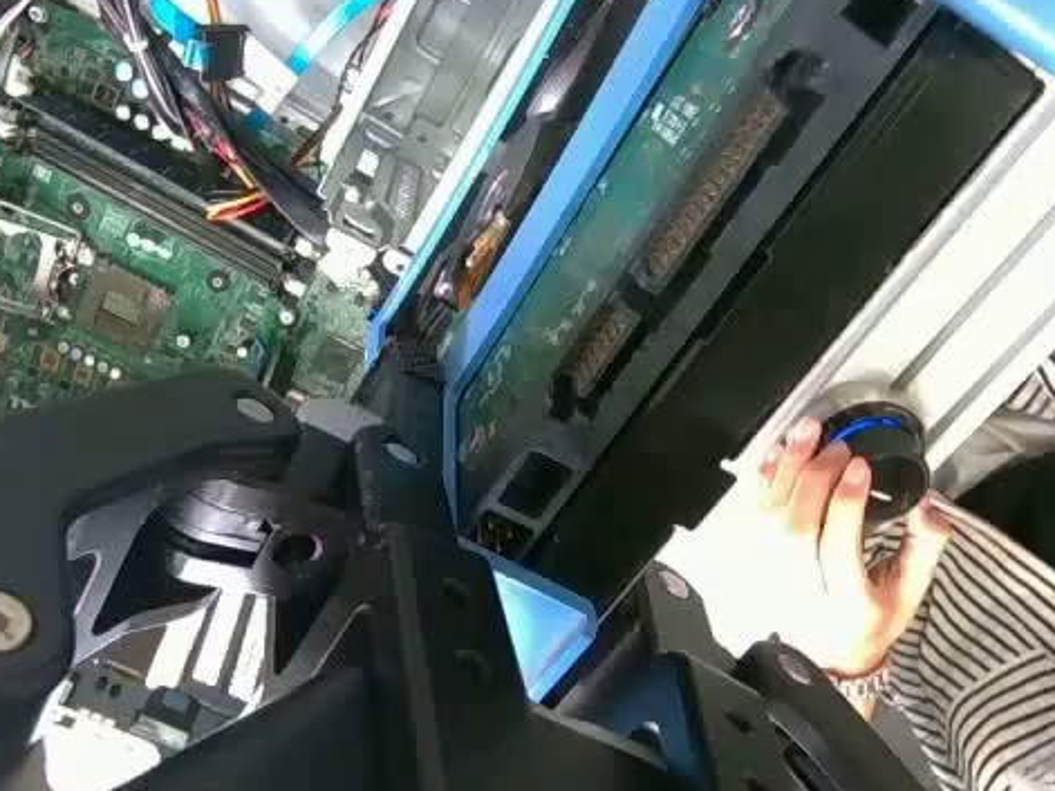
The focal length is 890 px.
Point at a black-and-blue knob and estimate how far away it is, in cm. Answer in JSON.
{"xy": [876, 456], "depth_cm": 46.3}
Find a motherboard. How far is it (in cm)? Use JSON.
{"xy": [97, 290], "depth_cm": 45.7}
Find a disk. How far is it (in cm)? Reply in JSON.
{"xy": [659, 243], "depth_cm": 10.8}
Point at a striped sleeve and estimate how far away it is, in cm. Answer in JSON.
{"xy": [1038, 691], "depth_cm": 70.8}
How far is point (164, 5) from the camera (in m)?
0.258
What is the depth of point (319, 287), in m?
0.455
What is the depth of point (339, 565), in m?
0.107
